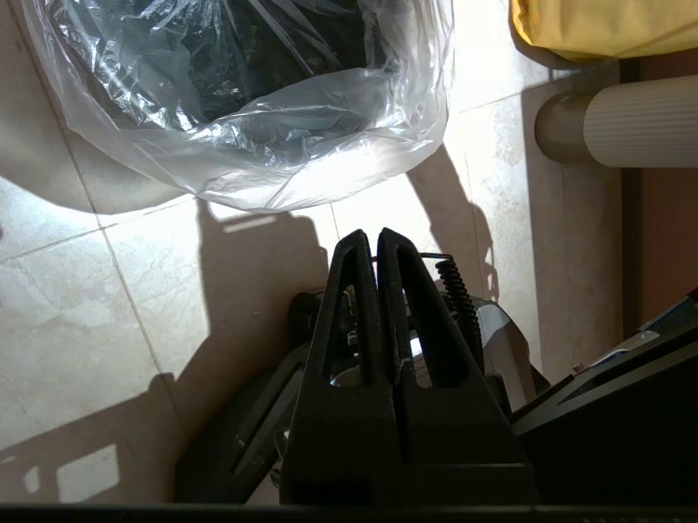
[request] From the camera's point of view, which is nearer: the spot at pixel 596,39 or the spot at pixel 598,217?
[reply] the spot at pixel 596,39
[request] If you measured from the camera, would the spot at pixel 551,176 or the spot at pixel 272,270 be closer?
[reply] the spot at pixel 272,270
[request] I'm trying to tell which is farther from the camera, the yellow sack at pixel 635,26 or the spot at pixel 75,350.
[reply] the yellow sack at pixel 635,26
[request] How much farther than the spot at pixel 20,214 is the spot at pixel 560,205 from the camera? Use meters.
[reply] 0.590 m
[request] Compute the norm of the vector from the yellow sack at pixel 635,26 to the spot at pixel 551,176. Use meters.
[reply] 0.323 m
